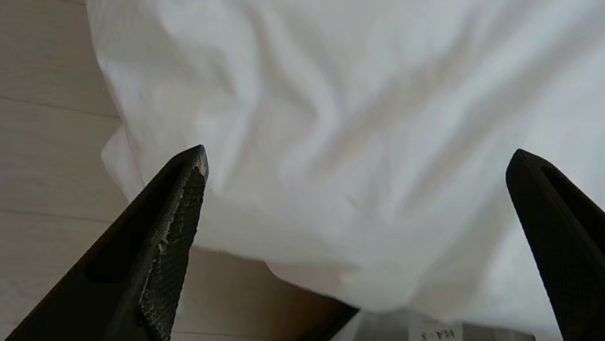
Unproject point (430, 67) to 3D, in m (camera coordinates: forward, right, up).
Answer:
(0.287, 0.088, 0.070)

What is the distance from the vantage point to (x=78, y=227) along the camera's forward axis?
32.22 inches

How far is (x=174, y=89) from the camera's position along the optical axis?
0.302 meters

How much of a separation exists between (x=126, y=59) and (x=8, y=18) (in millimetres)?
652

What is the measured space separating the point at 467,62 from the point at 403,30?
0.050m

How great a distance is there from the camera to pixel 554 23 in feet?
0.962

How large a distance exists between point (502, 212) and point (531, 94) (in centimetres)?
9.1

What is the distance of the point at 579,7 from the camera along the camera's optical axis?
0.297 metres

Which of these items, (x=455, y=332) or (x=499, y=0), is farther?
(x=455, y=332)

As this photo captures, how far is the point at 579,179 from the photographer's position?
0.329 metres

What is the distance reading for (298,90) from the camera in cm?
29.4

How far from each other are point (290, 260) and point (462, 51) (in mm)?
211

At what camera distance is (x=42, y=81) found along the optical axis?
79.4cm

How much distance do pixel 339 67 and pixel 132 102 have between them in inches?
6.07

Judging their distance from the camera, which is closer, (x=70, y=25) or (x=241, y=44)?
(x=241, y=44)

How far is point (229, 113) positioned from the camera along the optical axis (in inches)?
11.99

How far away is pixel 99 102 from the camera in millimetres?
818

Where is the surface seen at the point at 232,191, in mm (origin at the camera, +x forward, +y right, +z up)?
(316, -50, -16)

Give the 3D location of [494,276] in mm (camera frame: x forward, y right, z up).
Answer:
(351, 165, -91)

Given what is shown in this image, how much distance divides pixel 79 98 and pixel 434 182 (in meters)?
0.733

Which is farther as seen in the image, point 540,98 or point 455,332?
point 455,332
